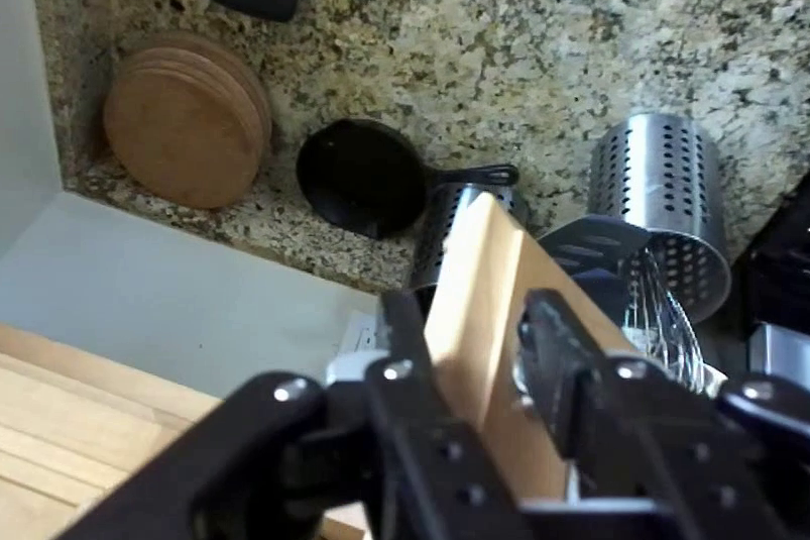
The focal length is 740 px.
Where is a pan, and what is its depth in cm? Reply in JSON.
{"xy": [367, 182], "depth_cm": 84.5}
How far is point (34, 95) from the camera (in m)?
0.756
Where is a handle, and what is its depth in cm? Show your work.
Pixel: (497, 175)
Opposite edges: (435, 175), (518, 175)
Apparent span = 518 - 435 = 83 px
Physical span ≈ 9.1 cm
Distance from the camera = focal length * physical span / apparent span = 740 * 9.1 / 83 = 81.1 cm
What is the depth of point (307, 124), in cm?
84.1
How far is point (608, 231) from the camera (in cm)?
54.4
